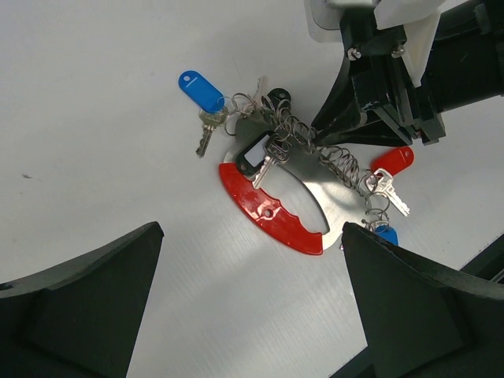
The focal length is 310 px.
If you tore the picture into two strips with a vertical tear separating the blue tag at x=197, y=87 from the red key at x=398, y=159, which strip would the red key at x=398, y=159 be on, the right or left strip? right
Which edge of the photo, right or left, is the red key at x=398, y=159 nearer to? right
